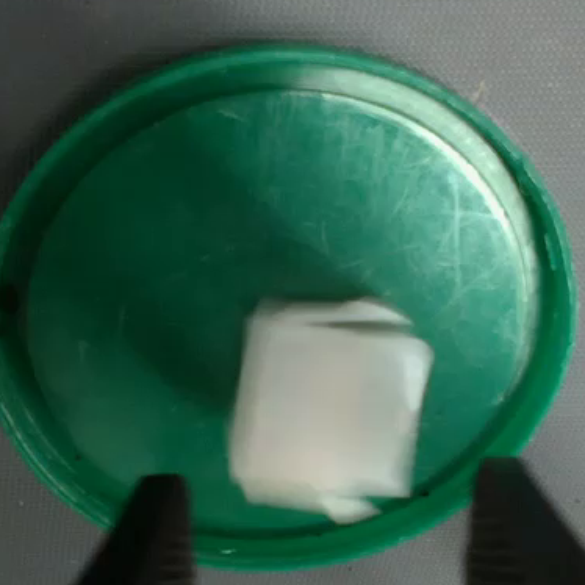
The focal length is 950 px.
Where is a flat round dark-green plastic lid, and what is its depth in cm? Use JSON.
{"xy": [97, 168], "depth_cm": 12.9}
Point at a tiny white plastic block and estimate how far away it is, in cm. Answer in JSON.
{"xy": [327, 401], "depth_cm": 14.4}
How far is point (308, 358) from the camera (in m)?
0.141
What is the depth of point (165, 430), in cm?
15.1
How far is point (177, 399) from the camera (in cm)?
14.8
